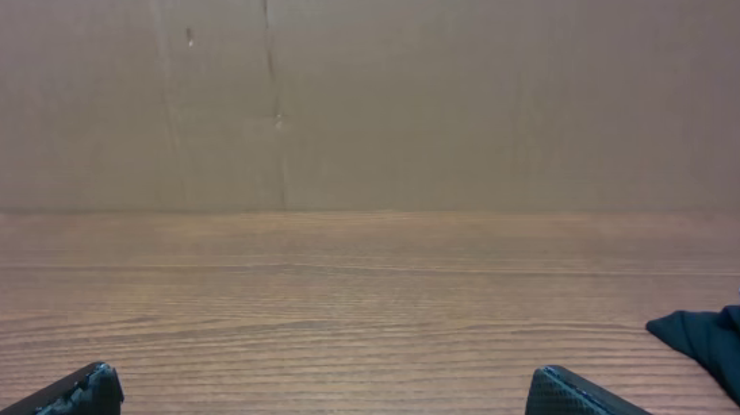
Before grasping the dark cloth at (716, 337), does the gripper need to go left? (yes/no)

no

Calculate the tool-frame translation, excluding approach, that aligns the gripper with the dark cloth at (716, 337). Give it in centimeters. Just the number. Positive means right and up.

[30.2, -14.6]

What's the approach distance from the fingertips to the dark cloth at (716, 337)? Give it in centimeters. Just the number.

20.1

